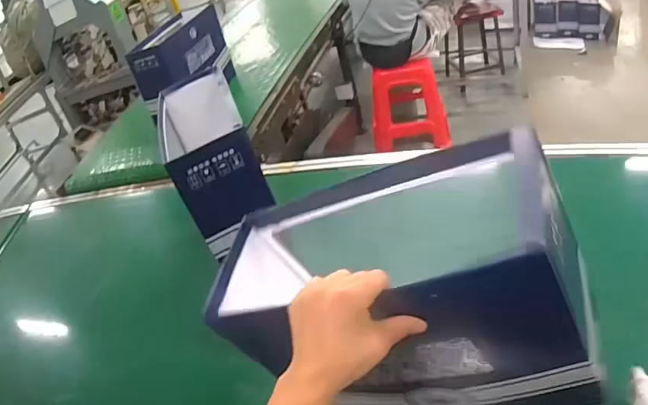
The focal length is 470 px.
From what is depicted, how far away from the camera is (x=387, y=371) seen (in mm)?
503

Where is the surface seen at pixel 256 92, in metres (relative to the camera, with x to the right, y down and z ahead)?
(-0.248, -0.388, 1.647)

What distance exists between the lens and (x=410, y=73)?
84.98 inches

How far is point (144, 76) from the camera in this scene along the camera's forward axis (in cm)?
145.4

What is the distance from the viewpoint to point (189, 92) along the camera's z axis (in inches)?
41.94

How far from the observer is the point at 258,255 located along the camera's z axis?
628mm

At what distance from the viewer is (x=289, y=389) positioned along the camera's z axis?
1.167ft

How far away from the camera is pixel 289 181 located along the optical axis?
1.305m

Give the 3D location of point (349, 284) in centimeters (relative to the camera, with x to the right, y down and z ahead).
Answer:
(2.0, 6.6, 37.9)

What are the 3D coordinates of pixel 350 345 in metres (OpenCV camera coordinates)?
(0.019, 0.112, 0.361)

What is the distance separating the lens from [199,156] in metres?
0.837

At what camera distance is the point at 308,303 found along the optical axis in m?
0.383
